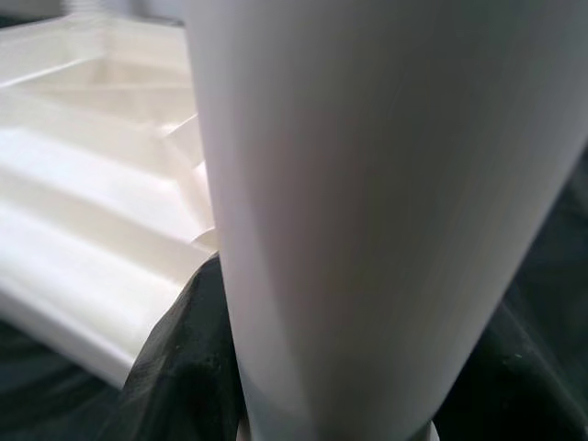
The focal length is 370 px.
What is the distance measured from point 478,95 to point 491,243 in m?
0.022

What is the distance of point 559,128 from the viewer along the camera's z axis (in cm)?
4.6

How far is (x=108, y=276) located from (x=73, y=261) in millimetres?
22

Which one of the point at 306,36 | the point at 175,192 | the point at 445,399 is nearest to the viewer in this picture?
the point at 306,36

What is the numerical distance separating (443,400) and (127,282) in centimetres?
13.6

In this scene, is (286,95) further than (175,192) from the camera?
No

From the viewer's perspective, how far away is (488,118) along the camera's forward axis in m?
0.043

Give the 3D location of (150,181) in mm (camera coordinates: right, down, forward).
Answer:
(-86, -21, 224)

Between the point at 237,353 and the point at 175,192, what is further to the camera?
the point at 175,192

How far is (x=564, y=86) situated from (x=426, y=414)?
5.1cm

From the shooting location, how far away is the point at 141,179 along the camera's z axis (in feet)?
0.737

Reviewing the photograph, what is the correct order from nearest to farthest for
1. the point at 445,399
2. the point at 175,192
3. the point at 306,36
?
the point at 306,36, the point at 445,399, the point at 175,192

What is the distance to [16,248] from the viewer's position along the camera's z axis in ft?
0.579

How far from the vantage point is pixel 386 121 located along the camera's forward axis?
0.141 feet

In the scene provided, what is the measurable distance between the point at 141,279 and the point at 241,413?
111mm

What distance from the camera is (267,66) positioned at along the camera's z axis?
1.68 inches

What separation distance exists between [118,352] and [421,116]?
0.128m

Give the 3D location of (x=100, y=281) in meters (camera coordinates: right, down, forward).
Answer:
(-0.082, 0.028, 0.158)

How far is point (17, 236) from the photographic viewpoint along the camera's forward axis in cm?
18.4

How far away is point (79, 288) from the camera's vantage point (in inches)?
6.06

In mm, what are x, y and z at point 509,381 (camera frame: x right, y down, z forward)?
(33, 25, 56)

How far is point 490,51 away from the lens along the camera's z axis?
39 mm

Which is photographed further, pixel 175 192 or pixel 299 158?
pixel 175 192
